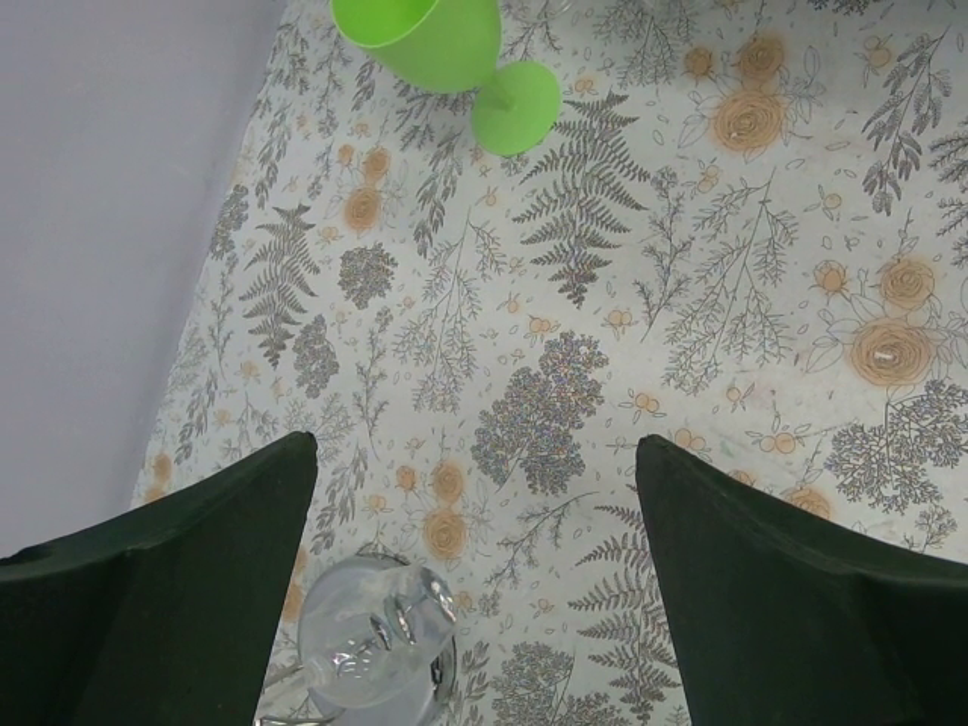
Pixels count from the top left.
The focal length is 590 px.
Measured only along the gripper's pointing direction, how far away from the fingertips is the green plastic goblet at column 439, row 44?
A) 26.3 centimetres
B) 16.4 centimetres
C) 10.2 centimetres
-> A) 26.3 centimetres
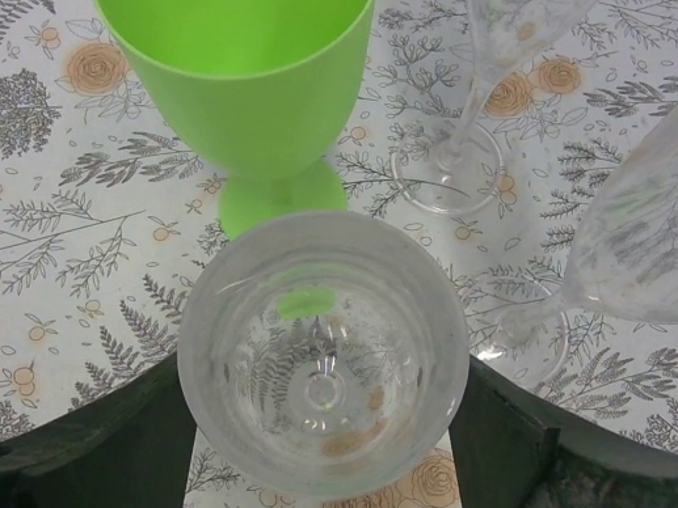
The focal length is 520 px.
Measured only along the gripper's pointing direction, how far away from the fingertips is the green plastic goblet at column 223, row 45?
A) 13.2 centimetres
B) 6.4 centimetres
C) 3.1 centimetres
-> A) 13.2 centimetres
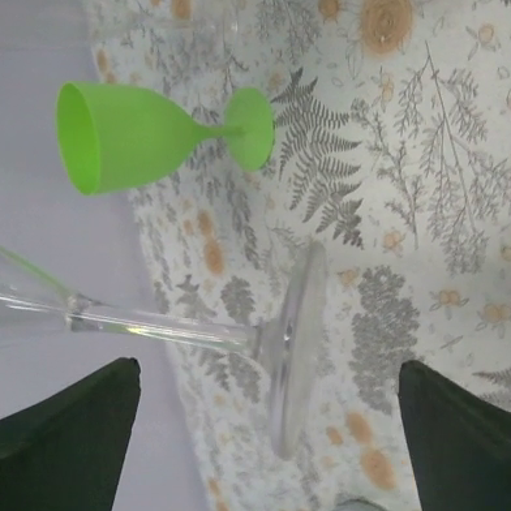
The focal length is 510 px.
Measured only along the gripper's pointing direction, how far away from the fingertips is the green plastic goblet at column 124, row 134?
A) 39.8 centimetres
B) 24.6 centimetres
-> B) 24.6 centimetres
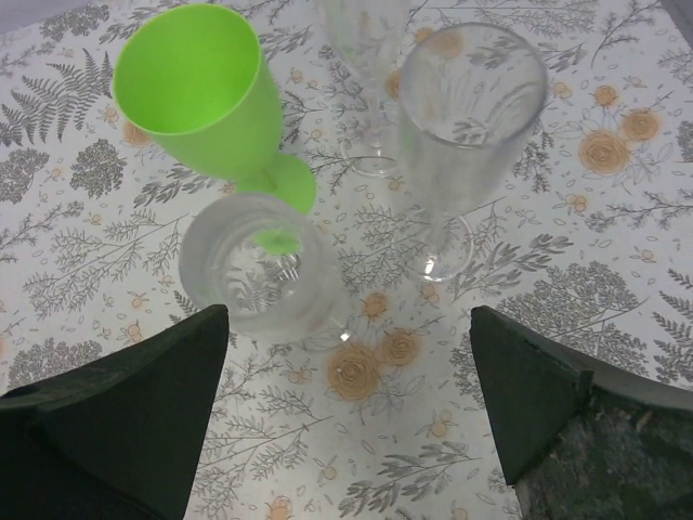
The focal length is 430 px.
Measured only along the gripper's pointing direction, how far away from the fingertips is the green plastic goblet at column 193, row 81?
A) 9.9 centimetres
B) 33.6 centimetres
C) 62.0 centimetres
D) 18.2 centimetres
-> D) 18.2 centimetres
